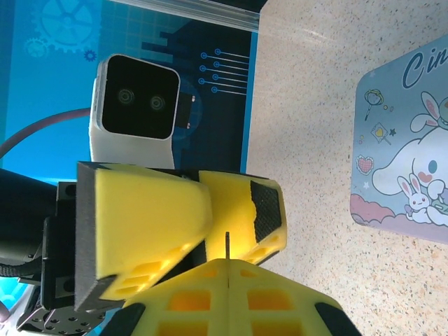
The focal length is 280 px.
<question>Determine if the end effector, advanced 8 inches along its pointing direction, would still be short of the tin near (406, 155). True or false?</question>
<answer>False</answer>
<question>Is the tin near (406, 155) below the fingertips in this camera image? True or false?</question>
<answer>False</answer>
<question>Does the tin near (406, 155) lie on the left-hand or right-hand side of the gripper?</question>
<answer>right</answer>
